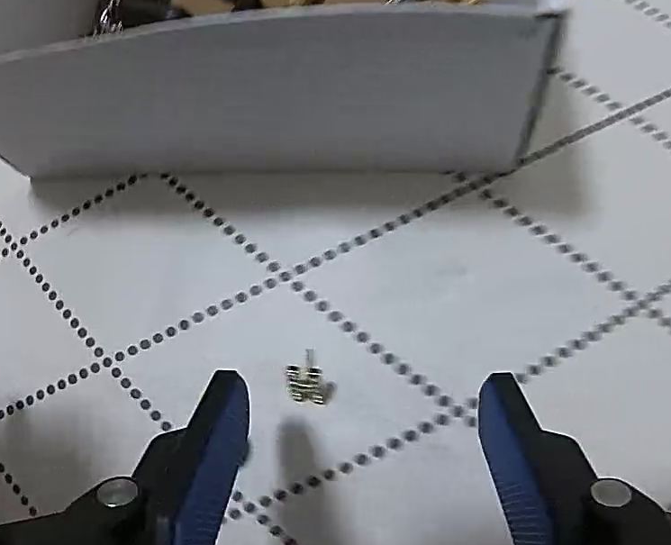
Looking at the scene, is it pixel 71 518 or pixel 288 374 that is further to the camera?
pixel 288 374

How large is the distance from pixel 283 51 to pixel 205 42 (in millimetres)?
17

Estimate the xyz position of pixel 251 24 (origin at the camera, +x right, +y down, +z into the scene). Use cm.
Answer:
(-1.8, -5.1, 10.6)

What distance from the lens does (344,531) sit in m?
0.136

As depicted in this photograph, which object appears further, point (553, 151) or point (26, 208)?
point (26, 208)

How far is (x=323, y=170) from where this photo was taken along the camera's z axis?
0.558 ft

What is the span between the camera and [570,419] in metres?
0.136

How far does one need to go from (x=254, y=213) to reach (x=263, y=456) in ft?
0.238

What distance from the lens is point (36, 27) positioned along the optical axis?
17.3 centimetres

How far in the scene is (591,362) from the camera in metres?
0.140

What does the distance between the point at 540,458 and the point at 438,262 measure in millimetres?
80

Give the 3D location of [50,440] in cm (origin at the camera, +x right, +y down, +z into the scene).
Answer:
(-9.0, 5.4, 15.4)

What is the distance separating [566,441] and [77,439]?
13.8 centimetres

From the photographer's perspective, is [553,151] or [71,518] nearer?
[71,518]

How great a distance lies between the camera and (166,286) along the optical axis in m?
0.165

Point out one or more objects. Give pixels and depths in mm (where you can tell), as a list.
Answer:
- silver chain [111, 4]
- small metal earring [306, 386]: 150 mm
- white cardboard box [276, 80]: 126 mm

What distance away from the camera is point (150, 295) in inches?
6.51

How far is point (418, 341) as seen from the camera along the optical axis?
149 millimetres
